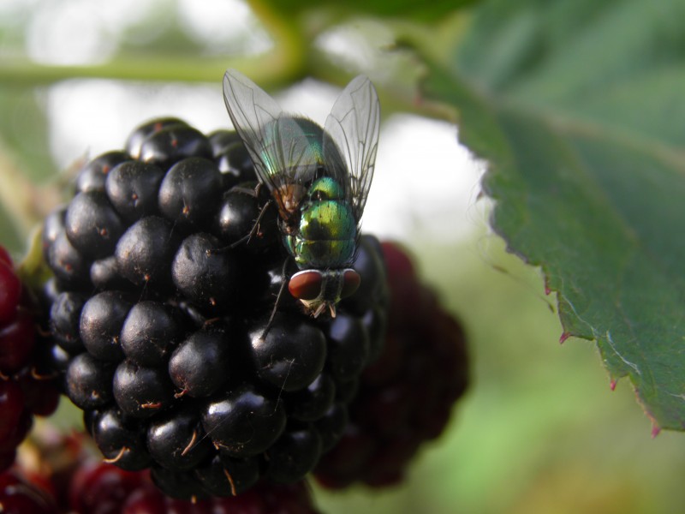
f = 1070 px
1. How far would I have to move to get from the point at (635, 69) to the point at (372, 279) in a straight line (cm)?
3.7
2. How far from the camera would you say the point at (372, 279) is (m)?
0.064
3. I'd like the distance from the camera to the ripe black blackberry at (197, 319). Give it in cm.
5.9
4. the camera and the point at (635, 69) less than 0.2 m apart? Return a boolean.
true
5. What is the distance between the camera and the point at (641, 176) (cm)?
7.9
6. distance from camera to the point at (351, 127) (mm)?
66
